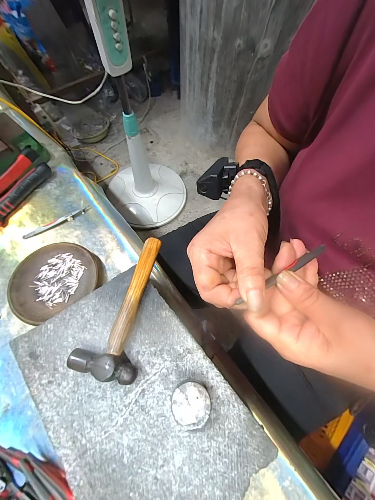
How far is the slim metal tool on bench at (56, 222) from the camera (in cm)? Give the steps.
Edge pixels: (23, 238), (89, 208)
Real size: about 11.6 cm
Size in pixels = sqrt((89 - 23)^2 + (238 - 208)^2) = 72 px
Focal length: about 210 px
Distance = focal length * real size / size in pixels = 210 * 11.6 / 72 = 33.8 cm
